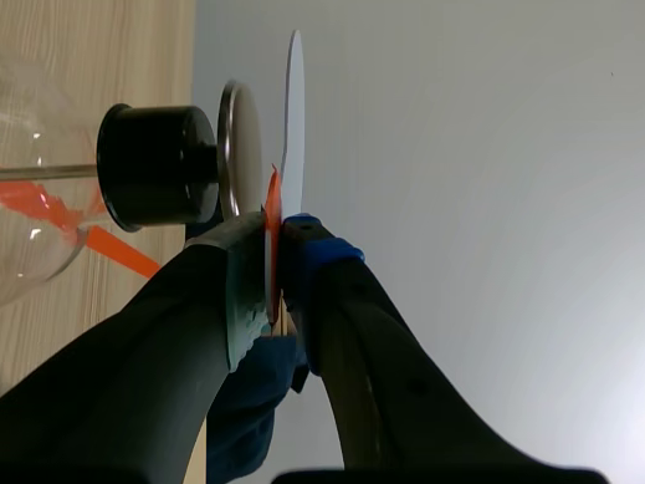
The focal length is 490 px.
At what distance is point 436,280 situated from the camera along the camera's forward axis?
1.201 m

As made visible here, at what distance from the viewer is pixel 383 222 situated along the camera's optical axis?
112.0cm

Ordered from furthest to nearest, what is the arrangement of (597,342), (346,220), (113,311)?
(597,342)
(346,220)
(113,311)

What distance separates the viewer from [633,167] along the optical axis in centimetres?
104.8

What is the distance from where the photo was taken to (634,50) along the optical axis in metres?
0.938

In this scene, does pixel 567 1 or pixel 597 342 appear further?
pixel 597 342

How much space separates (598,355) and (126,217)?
4.764ft

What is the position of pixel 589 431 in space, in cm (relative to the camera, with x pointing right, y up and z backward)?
(80.0, -56.6, -146.3)

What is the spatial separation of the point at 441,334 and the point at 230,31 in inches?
34.97

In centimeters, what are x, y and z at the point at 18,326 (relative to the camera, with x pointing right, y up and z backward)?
(-17.5, -4.9, -27.9)

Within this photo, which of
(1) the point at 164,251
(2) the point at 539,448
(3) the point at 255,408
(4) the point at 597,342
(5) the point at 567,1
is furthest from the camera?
(2) the point at 539,448

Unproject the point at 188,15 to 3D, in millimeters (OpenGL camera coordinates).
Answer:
(-183, 309, -647)

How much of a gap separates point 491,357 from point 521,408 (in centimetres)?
23.1

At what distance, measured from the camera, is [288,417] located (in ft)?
4.189

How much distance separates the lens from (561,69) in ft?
3.140

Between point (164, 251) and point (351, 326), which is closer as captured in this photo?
point (351, 326)

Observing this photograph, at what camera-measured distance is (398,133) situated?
1017mm

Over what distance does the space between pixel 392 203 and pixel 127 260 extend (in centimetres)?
75.2

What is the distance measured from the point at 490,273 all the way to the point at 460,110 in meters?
0.417

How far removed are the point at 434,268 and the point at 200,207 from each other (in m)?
1.086

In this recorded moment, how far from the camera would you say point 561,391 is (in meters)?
1.383

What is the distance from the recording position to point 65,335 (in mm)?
326

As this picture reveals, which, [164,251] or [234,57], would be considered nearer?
[164,251]
